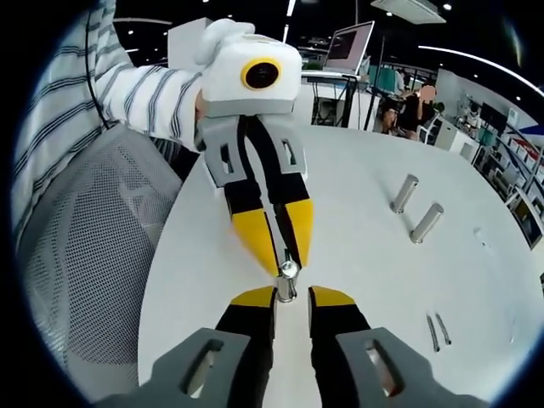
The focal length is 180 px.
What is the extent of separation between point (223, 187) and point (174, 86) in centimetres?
17.1

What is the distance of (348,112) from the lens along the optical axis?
69.0cm

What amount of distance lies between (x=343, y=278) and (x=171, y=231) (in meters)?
0.221

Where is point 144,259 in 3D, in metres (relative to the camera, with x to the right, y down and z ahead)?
(-0.191, 0.070, 0.187)

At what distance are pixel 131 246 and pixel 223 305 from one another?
0.500 feet

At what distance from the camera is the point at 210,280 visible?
16.8 centimetres

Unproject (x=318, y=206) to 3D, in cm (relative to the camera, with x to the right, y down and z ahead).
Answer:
(4.9, -0.3, 25.1)

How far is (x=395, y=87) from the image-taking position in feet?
3.759

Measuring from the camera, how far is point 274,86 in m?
0.108

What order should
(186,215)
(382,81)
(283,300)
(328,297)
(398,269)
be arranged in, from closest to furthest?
(328,297)
(283,300)
(398,269)
(186,215)
(382,81)

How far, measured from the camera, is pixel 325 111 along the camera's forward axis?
2222 millimetres

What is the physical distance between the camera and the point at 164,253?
0.603 ft

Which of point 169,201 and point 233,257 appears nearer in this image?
point 233,257

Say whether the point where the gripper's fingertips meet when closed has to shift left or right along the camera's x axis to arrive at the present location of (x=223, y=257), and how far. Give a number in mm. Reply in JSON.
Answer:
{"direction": "left", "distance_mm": 70}

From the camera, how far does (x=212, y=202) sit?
25.1 centimetres

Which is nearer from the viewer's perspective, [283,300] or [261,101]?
[261,101]

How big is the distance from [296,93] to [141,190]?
247mm

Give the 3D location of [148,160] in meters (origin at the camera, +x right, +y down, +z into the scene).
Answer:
(-0.218, -0.078, 0.225)

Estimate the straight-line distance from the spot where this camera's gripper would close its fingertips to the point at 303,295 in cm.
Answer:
4.6

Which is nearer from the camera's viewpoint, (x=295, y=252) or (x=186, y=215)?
(x=295, y=252)

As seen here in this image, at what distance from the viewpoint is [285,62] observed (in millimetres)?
91

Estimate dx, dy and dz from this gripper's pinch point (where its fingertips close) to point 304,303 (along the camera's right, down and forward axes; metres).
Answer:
(0.016, 0.028, 0.031)

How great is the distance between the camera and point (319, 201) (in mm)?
261

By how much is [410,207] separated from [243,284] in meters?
0.285

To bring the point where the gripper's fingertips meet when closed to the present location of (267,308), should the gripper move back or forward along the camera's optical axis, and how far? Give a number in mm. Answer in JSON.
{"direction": "back", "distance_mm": 45}

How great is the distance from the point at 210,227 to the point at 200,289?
0.275 feet

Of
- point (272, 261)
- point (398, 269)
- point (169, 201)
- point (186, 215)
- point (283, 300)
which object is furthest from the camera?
point (169, 201)
